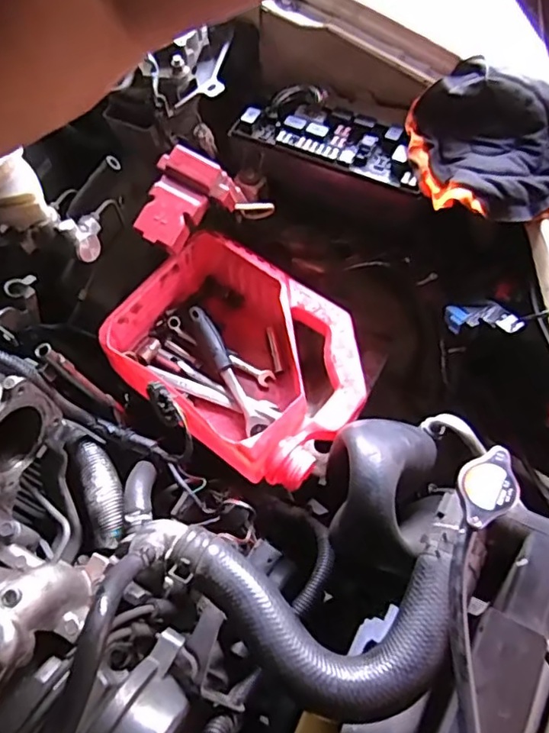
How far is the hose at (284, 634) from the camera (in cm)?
43.5
